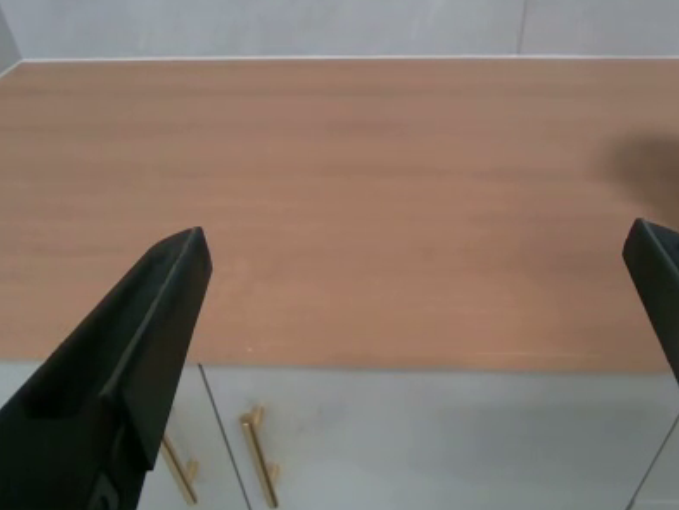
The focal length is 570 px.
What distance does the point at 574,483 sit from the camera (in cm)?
49.3

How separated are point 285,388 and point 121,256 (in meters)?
0.185

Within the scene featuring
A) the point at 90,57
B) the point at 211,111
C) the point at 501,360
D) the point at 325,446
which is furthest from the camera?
the point at 90,57

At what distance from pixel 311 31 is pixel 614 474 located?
66.3 cm

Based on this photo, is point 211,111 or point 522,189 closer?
point 522,189

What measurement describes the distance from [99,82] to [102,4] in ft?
0.373

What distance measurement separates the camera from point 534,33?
766 millimetres

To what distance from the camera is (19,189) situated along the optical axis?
1.852 feet

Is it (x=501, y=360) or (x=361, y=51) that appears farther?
(x=361, y=51)

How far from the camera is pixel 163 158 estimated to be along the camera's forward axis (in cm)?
59.8

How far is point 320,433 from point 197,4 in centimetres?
61.5

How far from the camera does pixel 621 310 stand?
1.268 feet

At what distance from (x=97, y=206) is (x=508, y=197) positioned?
0.383 metres

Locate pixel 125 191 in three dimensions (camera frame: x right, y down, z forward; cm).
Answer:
(-20.6, -6.2, 55.0)

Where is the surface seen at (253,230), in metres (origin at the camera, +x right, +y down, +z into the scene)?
(-0.074, -0.021, 0.489)

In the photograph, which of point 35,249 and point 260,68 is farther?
point 260,68

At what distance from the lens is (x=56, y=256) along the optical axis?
47.9 cm

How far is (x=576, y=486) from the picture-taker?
19.62 inches

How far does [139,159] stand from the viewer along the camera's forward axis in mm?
597

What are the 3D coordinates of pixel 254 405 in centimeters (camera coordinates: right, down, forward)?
(-6.3, 11.2, 41.9)

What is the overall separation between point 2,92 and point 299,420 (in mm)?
632

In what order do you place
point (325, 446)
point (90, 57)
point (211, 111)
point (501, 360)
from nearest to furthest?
point (501, 360), point (325, 446), point (211, 111), point (90, 57)

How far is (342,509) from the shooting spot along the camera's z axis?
0.553 metres
